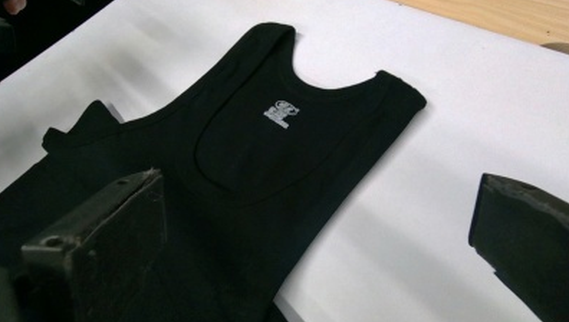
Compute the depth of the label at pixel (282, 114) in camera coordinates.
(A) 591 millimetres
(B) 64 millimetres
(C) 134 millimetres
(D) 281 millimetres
(D) 281 millimetres

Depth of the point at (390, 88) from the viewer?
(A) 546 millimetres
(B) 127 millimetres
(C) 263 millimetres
(C) 263 millimetres

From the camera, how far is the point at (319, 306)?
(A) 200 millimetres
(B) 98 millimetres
(A) 200 millimetres

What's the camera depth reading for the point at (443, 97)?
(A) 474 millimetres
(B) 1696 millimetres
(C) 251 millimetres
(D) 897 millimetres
(C) 251 millimetres

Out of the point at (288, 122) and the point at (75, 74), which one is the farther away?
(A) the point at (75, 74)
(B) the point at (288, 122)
(A) the point at (75, 74)

